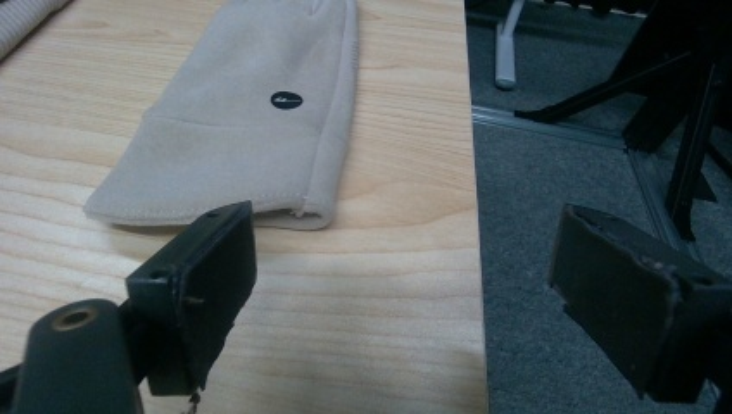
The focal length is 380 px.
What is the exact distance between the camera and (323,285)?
12.7 cm

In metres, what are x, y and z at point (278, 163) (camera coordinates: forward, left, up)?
(0.153, 0.035, 0.018)

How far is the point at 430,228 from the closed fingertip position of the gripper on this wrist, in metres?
0.038

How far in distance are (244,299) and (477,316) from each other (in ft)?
0.253

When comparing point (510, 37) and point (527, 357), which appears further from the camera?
point (510, 37)

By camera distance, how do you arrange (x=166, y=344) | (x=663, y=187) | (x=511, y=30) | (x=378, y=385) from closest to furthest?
(x=166, y=344) < (x=378, y=385) < (x=663, y=187) < (x=511, y=30)

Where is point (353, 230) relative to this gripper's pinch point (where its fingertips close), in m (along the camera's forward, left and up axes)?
(0.030, 0.013, -0.002)

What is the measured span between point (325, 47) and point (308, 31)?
14mm

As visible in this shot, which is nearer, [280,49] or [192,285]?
[192,285]

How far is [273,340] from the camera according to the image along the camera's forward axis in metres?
0.114

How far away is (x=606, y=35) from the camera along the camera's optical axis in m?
1.756

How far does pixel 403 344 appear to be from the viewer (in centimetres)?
11.6

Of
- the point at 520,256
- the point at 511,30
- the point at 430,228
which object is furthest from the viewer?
the point at 511,30

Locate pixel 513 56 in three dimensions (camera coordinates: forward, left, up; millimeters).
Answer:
(1458, -579, 588)

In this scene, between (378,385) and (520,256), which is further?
(520,256)

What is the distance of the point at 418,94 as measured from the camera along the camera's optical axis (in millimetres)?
206

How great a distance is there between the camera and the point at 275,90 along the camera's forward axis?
17.8 cm

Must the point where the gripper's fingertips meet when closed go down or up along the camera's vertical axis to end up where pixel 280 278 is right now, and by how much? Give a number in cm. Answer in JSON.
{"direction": "down", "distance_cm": 1.8}

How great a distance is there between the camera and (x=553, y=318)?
812mm

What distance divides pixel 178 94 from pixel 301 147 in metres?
0.069

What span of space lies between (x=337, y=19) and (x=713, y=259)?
115.7 cm

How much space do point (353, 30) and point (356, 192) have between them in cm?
13.0

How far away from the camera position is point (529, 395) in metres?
0.704

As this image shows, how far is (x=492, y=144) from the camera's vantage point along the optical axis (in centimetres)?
115.7

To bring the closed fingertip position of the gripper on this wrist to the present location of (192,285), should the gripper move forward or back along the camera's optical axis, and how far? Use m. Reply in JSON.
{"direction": "back", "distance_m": 0.047}

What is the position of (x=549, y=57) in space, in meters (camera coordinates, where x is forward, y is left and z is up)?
(1.553, -0.768, 0.620)

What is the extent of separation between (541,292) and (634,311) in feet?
2.860
